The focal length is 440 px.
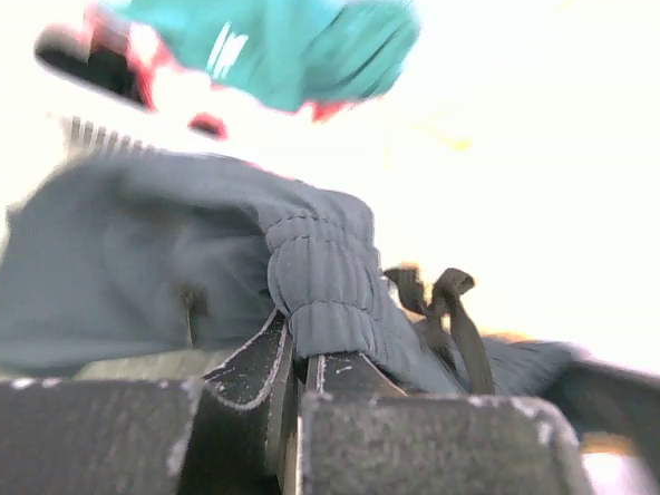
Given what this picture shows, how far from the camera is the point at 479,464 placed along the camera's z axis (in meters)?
0.03

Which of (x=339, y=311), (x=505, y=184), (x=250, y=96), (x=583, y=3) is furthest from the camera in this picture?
(x=505, y=184)

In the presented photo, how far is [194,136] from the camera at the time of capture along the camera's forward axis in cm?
37.3

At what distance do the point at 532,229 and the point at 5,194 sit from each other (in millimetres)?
814

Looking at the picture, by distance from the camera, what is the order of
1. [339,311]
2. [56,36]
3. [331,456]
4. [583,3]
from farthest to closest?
[583,3], [56,36], [339,311], [331,456]

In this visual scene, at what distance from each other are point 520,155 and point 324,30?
1.874 feet

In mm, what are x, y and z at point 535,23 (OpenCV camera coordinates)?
(317, -344, 674)

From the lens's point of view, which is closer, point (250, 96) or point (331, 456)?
point (331, 456)

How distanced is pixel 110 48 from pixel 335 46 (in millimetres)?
228

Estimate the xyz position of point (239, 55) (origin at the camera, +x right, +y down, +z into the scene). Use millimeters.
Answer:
(-95, -202, 460)

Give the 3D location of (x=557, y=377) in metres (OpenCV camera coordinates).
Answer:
(0.120, 0.068, 0.226)

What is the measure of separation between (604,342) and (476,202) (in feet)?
1.01

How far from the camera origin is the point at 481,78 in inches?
30.52

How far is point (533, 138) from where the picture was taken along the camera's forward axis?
870 millimetres

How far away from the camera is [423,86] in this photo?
2.609 ft

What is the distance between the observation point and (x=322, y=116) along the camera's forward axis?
0.56 m

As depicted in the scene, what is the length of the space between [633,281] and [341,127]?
1.708 ft

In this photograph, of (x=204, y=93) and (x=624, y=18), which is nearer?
(x=204, y=93)

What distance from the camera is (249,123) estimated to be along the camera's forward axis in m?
0.45

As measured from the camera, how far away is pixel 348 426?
0.104 feet

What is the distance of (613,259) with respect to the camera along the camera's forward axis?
70.9 centimetres

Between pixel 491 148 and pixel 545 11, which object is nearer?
pixel 545 11

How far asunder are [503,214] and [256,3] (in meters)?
0.57
